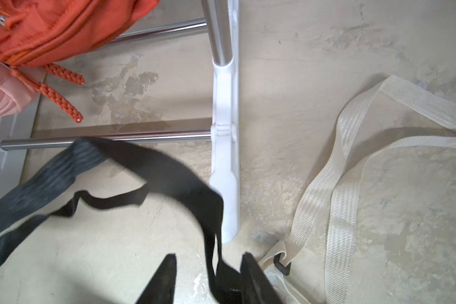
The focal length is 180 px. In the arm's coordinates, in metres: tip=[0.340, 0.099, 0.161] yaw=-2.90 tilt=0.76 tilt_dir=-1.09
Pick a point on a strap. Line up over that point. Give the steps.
Strap: at (331, 193)
Spot straight below the gripper: (232, 240)
Gap right in the picture ≈ 0.114 m
Gap up in the picture ≈ 0.050 m
Picture right, in the arm's axes = (cos(yaw), sin(yaw)) = (cos(-2.90), sin(-2.90)) = (-0.971, -0.239)
Picture up, in the arm's axes = (-sin(yaw), cos(yaw)) = (0.239, -0.971)
Move = gap right × picture right + gap up × picture up = 0.114 × (-0.971, -0.239) + 0.050 × (0.239, -0.971) = (-0.099, -0.076) m
Goal = tip + move = (0.340, 0.099) + (-0.099, -0.076) = (0.241, 0.023) m
Distance to move = √((-0.099)² + (-0.076)²) = 0.125 m
Lined up before the move (within 0.02 m)? 0.125 ≥ 0.02, so no
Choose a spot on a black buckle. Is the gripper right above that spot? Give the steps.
Black buckle: at (285, 269)
Spot straight below the gripper: (232, 240)
Gap right in the picture ≈ 0.054 m
Gap up in the picture ≈ -0.026 m
Picture right, in the arm's axes = (cos(yaw), sin(yaw)) = (cos(-2.90), sin(-2.90)) = (-0.971, -0.239)
Picture up, in the arm's axes = (-sin(yaw), cos(yaw)) = (0.239, -0.971)
Move = gap right × picture right + gap up × picture up = 0.054 × (-0.971, -0.239) + (-0.026) × (0.239, -0.971) = (-0.059, 0.012) m
Goal = tip + move = (0.340, 0.099) + (-0.059, 0.012) = (0.281, 0.111) m
Distance to move = √((-0.059)² + 0.012²) = 0.060 m
Lined up (within 0.02 m)? 0.060 ≥ 0.02, so no
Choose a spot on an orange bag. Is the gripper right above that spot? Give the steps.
Orange bag: at (29, 33)
Spot straight below the gripper: (232, 240)
Gap right in the picture ≈ -0.158 m
Gap up in the picture ≈ 0.162 m
Picture right, in the arm's axes = (cos(yaw), sin(yaw)) = (cos(-2.90), sin(-2.90)) = (-0.971, -0.239)
Picture up, in the arm's axes = (-sin(yaw), cos(yaw)) = (0.239, -0.971)
Move = gap right × picture right + gap up × picture up = -0.158 × (-0.971, -0.239) + 0.162 × (0.239, -0.971) = (0.192, -0.120) m
Goal = tip + move = (0.340, 0.099) + (0.192, -0.120) = (0.532, -0.021) m
Distance to move = √(0.192² + (-0.120)²) = 0.226 m
Lined up (within 0.02 m)? 0.226 ≥ 0.02, so no
